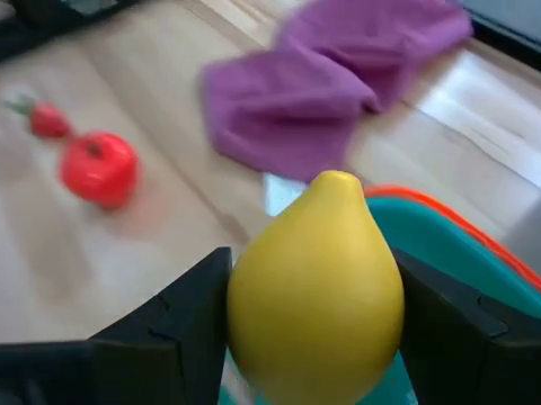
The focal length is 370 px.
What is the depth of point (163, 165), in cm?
33.4
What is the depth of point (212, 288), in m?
0.08
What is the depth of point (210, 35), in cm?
44.3
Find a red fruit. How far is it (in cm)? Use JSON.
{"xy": [98, 162], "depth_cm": 27.7}
